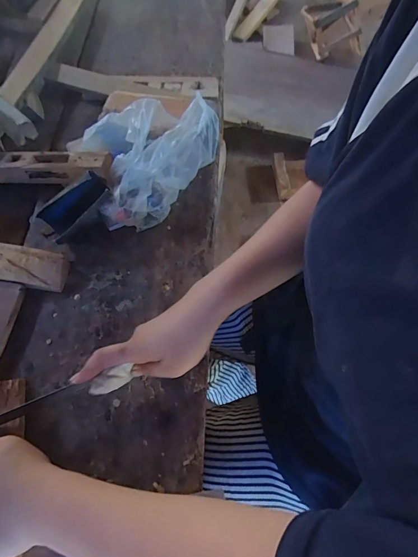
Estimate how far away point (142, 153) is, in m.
0.46
